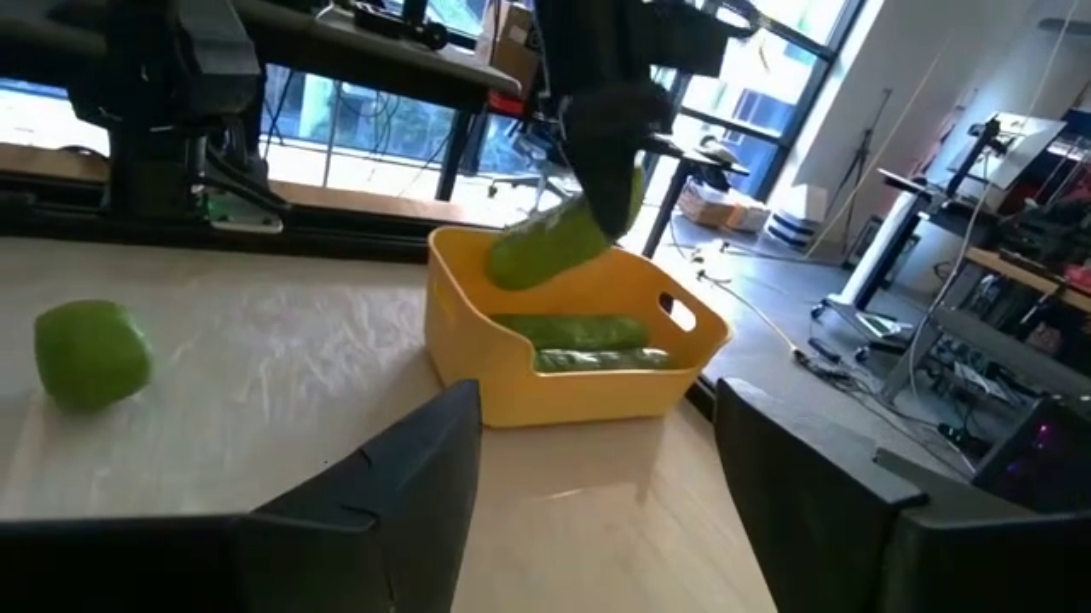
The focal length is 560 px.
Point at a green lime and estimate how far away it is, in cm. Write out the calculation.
Location: (92, 355)
Opposite edges: (70, 303), (110, 402)
Span in pixels = √((110 - 70)² + (402 - 303)²) = 107 px
Real span ≈ 5.0 cm
Distance = focal length · real span / span in pixels = 560 · 5.0 / 107 = 26.2 cm
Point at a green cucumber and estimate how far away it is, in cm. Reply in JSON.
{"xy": [554, 360], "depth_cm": 35.0}
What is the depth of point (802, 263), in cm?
511.6
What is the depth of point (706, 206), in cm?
498.8
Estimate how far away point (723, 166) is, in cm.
314.8
